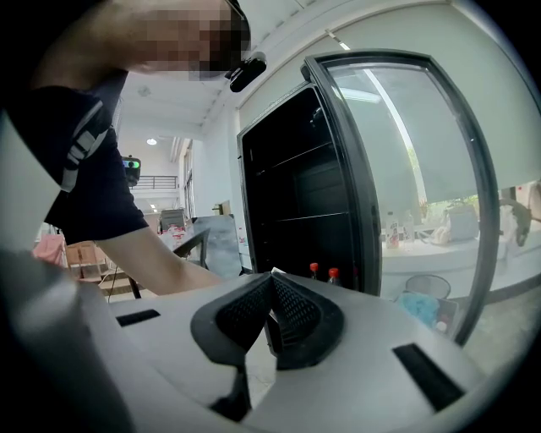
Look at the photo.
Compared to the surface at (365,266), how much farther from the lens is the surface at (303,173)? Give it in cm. 44
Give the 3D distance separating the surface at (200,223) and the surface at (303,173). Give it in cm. 127
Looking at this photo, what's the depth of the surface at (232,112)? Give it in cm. 188
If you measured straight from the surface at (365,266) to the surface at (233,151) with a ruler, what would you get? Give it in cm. 207
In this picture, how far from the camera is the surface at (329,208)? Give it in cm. 55
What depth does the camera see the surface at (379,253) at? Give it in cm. 18
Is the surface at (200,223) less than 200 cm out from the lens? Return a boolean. True
